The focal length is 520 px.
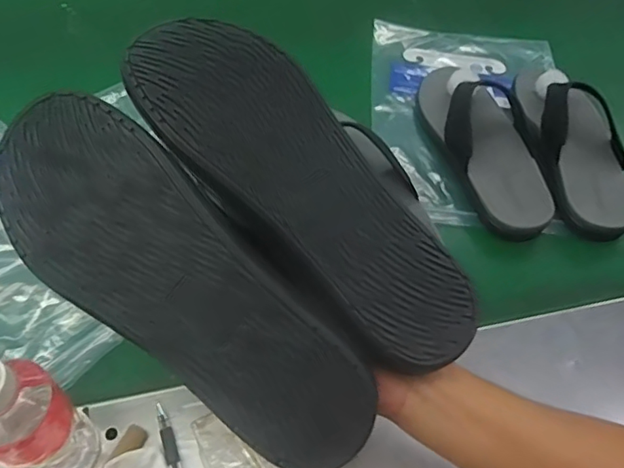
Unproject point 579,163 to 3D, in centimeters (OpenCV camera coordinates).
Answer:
(32.5, -8.6, 64.8)

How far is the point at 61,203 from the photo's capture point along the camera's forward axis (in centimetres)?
31.2

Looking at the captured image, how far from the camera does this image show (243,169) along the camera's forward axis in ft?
1.059

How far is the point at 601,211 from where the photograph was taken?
0.602 metres

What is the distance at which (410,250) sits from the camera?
1.088 feet

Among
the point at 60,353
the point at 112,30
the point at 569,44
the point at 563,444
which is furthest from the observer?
the point at 569,44

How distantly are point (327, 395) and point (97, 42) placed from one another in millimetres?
701

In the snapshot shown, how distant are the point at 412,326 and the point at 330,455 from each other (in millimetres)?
87

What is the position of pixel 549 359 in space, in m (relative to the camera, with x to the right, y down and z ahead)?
(0.228, 0.121, 0.518)

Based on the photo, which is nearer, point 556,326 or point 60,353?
point 60,353

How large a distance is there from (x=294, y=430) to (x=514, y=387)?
29.3 cm

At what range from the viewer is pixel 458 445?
342mm

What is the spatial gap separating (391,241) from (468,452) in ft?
0.473

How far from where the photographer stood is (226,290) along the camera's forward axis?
308 millimetres

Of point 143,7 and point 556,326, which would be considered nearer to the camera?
point 556,326

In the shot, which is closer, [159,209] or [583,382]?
[159,209]

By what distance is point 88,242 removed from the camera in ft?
1.021

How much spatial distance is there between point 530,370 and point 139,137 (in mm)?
416

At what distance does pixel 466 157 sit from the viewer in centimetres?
62.1

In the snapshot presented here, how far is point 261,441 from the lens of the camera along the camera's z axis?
301 mm

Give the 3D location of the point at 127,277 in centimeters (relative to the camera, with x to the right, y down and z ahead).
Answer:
(-11.1, 2.6, 31.1)

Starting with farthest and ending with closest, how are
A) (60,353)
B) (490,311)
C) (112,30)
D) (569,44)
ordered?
(569,44), (112,30), (490,311), (60,353)

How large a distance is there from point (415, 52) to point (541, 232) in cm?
35.6
